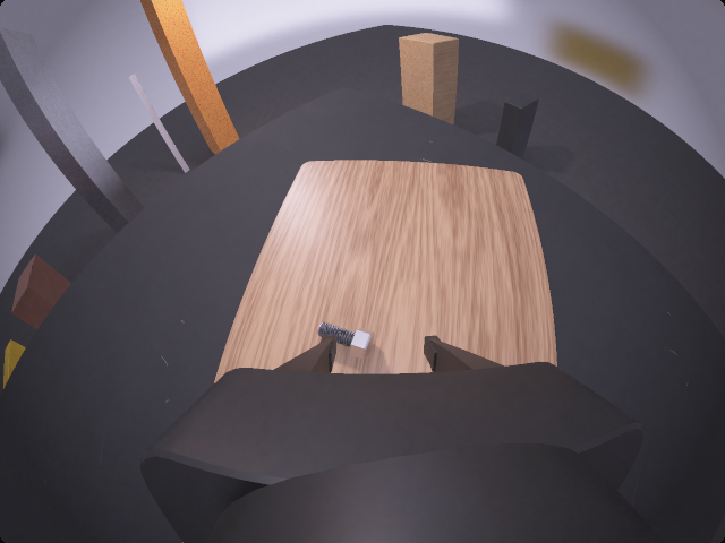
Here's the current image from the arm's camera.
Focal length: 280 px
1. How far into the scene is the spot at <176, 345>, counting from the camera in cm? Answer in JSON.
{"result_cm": 21.7}
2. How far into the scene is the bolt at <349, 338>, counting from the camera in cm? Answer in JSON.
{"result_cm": 19.0}
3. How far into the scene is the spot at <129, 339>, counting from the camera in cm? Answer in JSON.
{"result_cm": 22.6}
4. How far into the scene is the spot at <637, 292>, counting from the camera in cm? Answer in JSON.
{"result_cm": 18.3}
